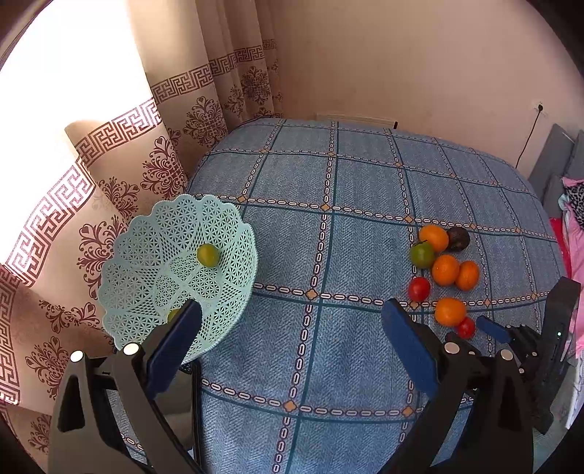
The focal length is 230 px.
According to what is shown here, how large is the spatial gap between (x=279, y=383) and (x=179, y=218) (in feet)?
0.805

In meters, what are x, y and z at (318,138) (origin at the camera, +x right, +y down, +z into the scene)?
(0.059, -0.205, 0.424)

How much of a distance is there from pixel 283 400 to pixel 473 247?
1.090 ft

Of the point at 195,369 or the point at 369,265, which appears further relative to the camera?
the point at 369,265

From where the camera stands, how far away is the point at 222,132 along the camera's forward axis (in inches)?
19.10

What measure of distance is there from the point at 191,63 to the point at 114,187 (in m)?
0.290

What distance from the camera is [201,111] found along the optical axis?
16.25 inches

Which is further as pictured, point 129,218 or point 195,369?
point 129,218

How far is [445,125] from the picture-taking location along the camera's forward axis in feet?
2.766

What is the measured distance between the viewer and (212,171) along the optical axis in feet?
1.244

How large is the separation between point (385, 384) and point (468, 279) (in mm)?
159

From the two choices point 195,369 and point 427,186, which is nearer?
point 195,369

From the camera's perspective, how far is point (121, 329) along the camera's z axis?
0.631 ft

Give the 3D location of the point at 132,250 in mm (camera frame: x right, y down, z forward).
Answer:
(-220, 16, 260)

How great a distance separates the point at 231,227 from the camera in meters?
0.270

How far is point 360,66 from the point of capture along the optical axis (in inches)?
29.49

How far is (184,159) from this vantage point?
0.492 metres

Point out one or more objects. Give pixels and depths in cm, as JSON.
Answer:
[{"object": "mint basket", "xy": [146, 248], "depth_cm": 27.4}]
